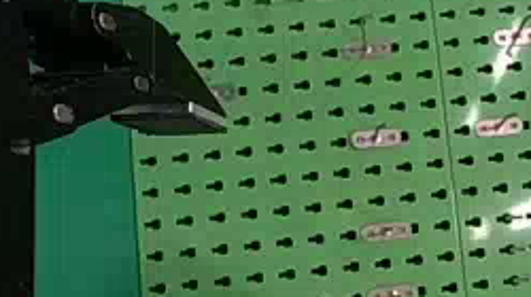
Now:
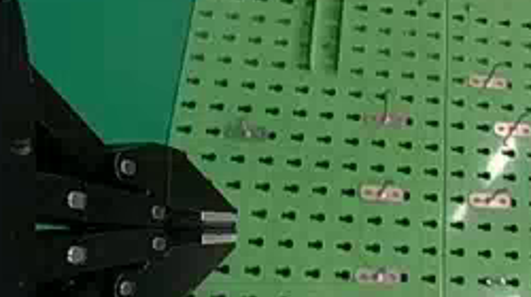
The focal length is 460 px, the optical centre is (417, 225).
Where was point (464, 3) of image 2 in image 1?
out of view
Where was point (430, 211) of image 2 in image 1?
[433, 149]
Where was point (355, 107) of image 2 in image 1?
[330, 40]
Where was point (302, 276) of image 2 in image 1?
[306, 244]
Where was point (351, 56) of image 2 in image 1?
out of view
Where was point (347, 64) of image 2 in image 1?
out of view
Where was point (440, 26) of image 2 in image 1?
out of view
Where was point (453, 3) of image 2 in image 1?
out of view
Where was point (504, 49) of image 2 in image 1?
out of view
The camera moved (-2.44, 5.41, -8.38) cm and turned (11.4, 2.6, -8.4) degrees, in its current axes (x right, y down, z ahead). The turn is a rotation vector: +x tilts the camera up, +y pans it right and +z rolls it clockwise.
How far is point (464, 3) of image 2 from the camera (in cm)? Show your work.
Same point in image 1: out of view, so can't triangulate
Estimated depth ≈ 95.8 cm
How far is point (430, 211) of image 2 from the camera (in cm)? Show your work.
Same point in image 1: (433, 149)
Lens distortion: small
Corrected for the turn = (433, 149) rotated by (-11.4, -2.6, 8.4) degrees = (416, 243)
Disparity in y = 243 − 211 = 32 px
Pixels from centre = 243 − 225 = 18 px
Depth = (focal length × move down − pixels from centre × move ahead) ÷ disparity = (460 × 5.41 − 18 × (-8.38)) ÷ 32 = (2488.6 − (-150.84)) ÷ 32 = 2639.44 ÷ 32 = 82.5 cm
